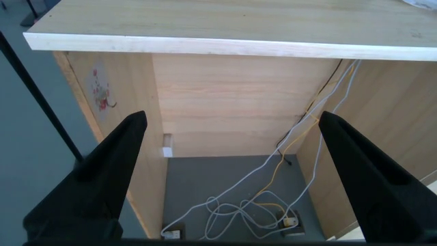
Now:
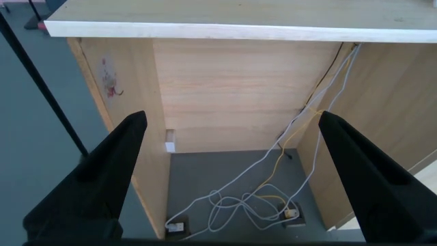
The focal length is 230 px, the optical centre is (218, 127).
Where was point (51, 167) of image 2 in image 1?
[45, 170]
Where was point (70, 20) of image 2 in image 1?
[54, 32]
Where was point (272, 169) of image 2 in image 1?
[271, 175]
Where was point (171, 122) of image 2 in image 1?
[168, 127]
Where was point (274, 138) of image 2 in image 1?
[273, 144]
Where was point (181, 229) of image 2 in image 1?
[178, 237]
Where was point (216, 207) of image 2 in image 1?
[214, 214]
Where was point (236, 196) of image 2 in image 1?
[234, 203]
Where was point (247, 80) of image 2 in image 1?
[248, 86]
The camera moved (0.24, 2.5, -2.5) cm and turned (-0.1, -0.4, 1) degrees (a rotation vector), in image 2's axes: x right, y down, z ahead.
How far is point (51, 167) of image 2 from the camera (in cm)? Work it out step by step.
Same point in image 1: (45, 170)
Lens distortion: small
With the camera's turn undone = (45, 170) rotated by (0.1, 0.4, -1) degrees = (48, 172)
Disparity in y = 172 − 167 = 5 px, too small to triangulate
Depth by eye ≈ 116.6 cm
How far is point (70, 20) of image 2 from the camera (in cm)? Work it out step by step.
Same point in image 1: (54, 32)
Lens distortion: small
With the camera's turn undone = (54, 32) rotated by (0.1, 0.4, -1) degrees = (55, 35)
Disparity in x = 55 − 70 = -15 px
Pixels from centre = 55 − 218 = -163 px
Depth = (focal length × move right − pixels from centre × move ahead) ÷ disparity = (230 × 0.24 − (-163) × (-2.5)) ÷ (-15) = (55.2 − 407.5) ÷ (-15) = -352.3 ÷ (-15) = 23.5 cm
